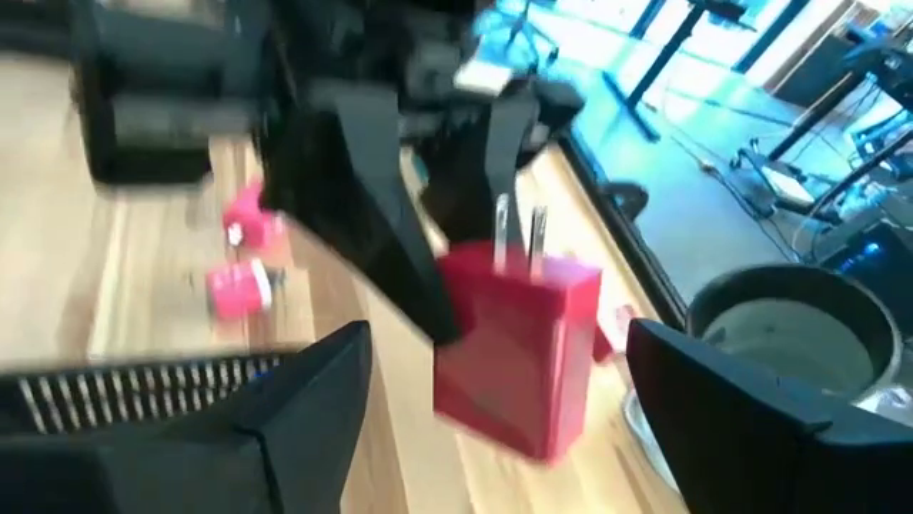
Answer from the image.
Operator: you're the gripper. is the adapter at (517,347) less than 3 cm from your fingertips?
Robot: Yes.
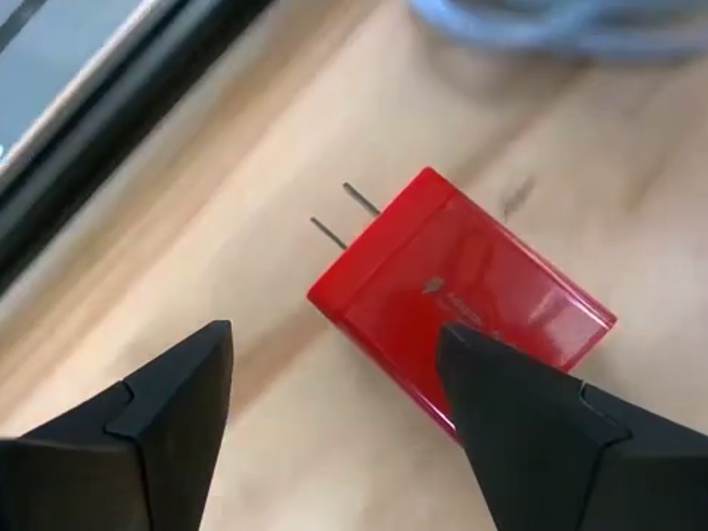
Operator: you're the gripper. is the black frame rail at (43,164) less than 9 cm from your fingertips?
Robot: No.
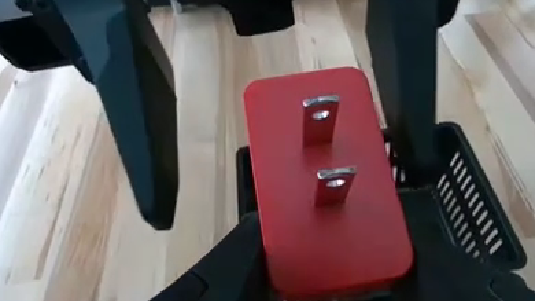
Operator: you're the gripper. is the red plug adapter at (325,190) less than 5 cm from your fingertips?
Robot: Yes.
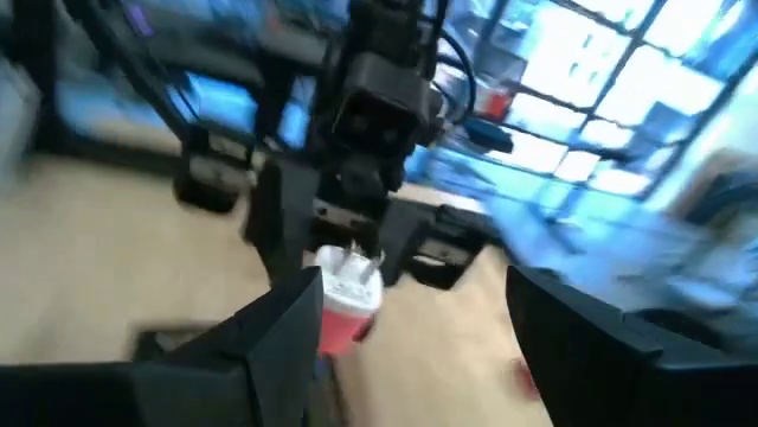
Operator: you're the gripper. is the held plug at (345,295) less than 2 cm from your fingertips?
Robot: No.
